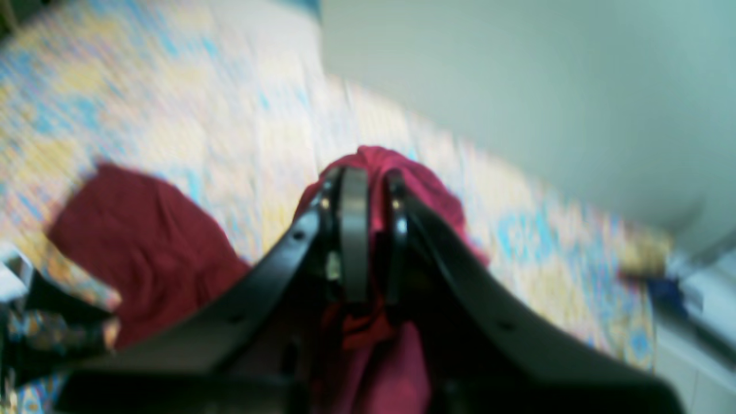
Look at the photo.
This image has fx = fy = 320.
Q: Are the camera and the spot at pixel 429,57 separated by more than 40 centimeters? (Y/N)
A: Y
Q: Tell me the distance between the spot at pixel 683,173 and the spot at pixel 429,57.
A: 40.2 centimeters
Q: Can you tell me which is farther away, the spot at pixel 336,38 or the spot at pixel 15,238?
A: the spot at pixel 336,38
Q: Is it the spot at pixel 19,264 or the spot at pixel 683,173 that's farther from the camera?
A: the spot at pixel 683,173
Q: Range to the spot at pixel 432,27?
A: 47.3 centimeters
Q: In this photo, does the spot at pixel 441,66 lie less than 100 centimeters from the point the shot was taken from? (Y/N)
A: Y
